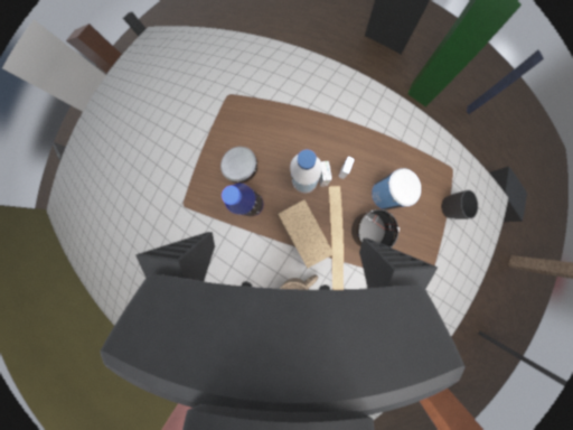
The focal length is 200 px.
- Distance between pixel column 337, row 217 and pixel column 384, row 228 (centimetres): 12.0 centimeters
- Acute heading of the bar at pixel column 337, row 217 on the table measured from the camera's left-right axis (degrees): 87 deg
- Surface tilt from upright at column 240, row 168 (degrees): 90 deg
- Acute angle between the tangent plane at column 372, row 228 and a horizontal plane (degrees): 0 deg
